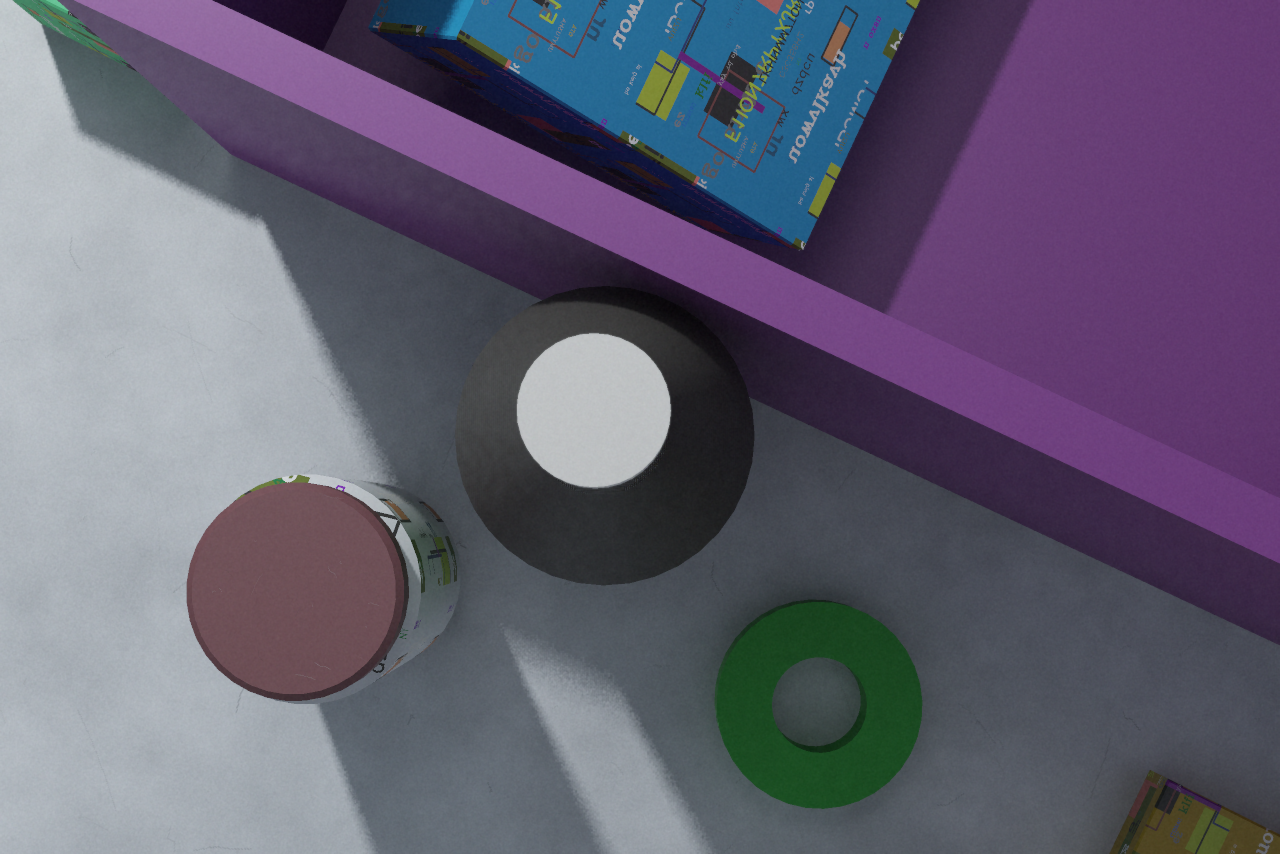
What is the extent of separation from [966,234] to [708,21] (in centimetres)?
13.9

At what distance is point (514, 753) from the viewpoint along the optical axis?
0.677 metres

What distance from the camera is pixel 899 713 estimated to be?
2.160ft

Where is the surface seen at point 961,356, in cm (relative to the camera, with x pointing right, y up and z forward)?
(7.6, 1.7, 46.2)

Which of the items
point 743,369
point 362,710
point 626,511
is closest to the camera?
point 626,511

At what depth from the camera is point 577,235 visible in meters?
0.464

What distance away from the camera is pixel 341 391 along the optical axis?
2.239ft

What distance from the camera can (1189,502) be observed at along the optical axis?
0.461 meters

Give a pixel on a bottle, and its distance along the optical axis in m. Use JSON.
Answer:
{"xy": [604, 435], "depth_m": 0.380}

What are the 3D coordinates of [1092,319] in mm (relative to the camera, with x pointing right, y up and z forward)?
(158, 37, 681)

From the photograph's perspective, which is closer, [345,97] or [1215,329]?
[345,97]

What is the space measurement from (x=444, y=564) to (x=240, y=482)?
10.0cm

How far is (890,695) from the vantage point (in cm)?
65.9

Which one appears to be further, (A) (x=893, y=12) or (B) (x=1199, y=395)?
(B) (x=1199, y=395)

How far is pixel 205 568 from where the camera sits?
1.746 ft

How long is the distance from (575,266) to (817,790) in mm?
222

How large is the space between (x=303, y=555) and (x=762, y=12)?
0.221 meters

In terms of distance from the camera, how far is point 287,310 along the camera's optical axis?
68.4cm
